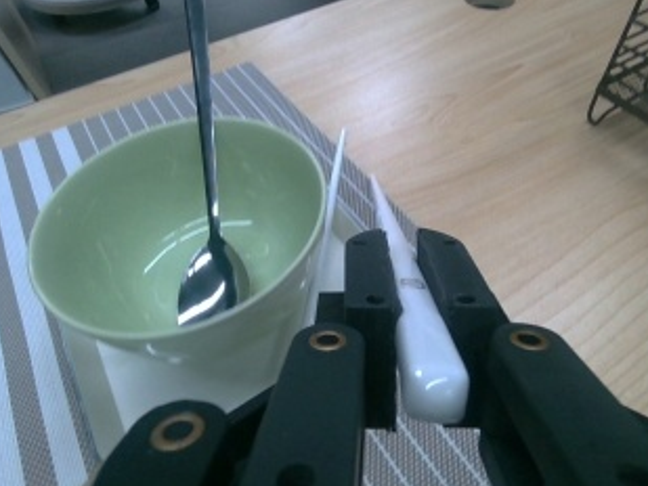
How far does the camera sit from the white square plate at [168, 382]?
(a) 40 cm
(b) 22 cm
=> b
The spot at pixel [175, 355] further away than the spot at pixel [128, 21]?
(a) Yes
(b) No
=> b
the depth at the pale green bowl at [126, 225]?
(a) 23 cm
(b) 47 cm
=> a
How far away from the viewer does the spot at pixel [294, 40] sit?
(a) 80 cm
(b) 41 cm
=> b
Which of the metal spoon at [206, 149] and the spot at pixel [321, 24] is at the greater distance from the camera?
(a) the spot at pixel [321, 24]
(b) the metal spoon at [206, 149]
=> a
